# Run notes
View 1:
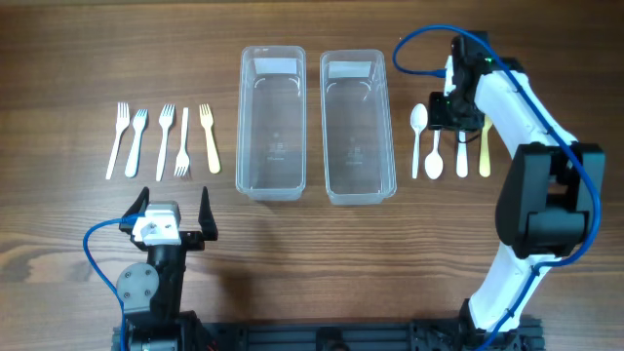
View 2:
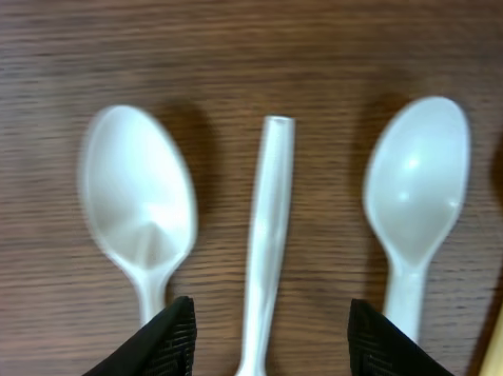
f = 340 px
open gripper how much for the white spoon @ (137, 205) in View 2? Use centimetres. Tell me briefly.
I'd put it at 3.9 cm.
